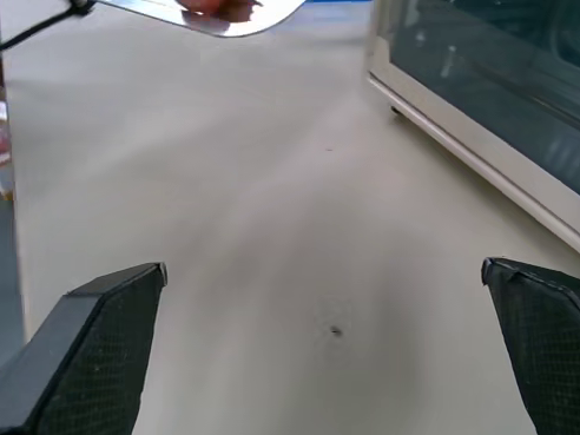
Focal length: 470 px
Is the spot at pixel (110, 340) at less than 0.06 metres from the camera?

no

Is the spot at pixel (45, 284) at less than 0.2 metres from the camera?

no

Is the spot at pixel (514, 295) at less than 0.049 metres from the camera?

no

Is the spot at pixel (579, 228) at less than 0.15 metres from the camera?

no

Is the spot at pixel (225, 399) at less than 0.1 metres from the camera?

no

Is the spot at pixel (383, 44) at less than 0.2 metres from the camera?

no

